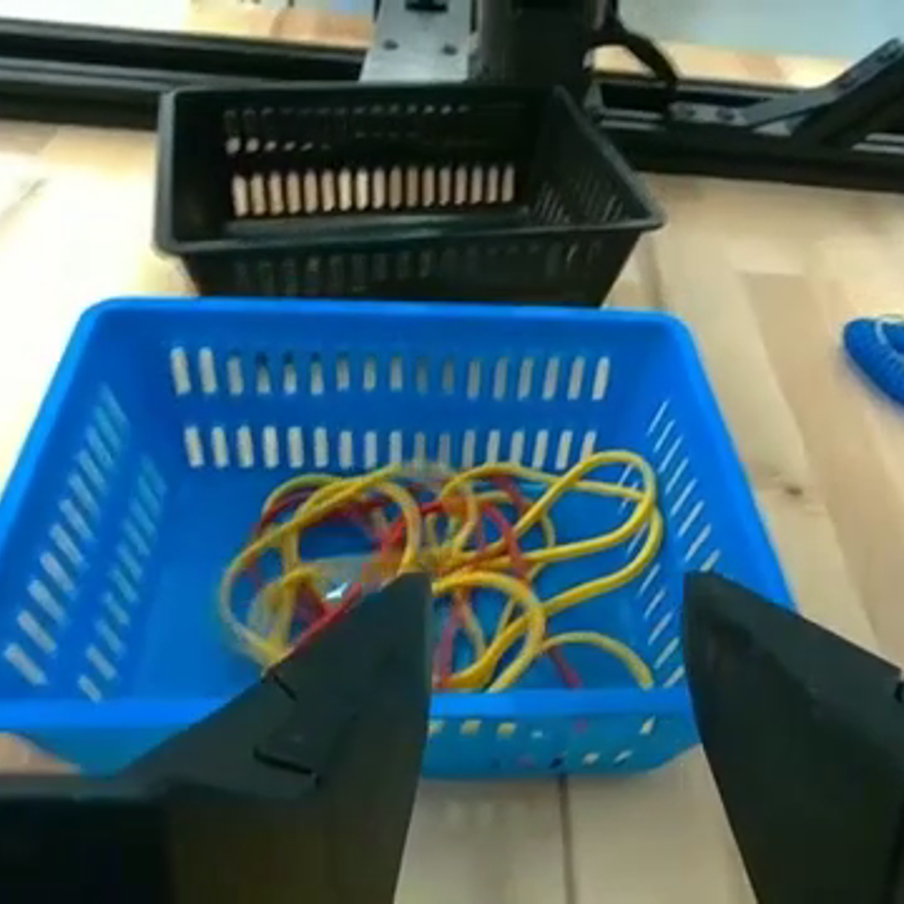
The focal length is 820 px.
[request] Bucketing x into two bins where bin 0 is the left half, which does the blue coil fall in, column 1 or column 0?
[reply] column 1
[request] When the gripper slides sideways to push the blue coil, which side of the gripper trails, right or left, from the camera's view?
[reply] left
